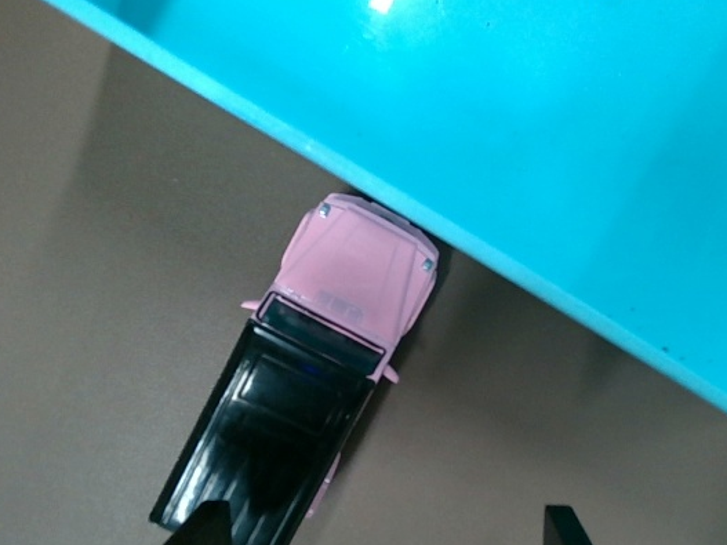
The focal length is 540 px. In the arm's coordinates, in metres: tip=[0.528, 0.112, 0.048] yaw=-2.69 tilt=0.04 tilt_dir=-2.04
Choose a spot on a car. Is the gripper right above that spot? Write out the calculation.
Car: pixel (309, 363)
Spot straight below the gripper: (394, 455)
Gap right in the image ≈ -0.025 m
Gap up in the image ≈ 0.047 m
Image right, in the arm's axes = (cos(yaw), sin(yaw)) = (cos(-2.69), sin(-2.69)) = (-0.900, -0.436)
Image up, in the arm's axes = (-sin(yaw), cos(yaw)) = (0.436, -0.900)
Move = gap right × image right + gap up × image up = -0.025 × (-0.900, -0.436) + 0.047 × (0.436, -0.900) = (0.043, -0.031) m
Goal = tip + move = (0.528, 0.112) + (0.043, -0.031) = (0.571, 0.081) m
Distance to move = √(0.043² + (-0.031)²) = 0.053 m
Lined up (within 0.02 m)? 0.053 ≥ 0.02, so no
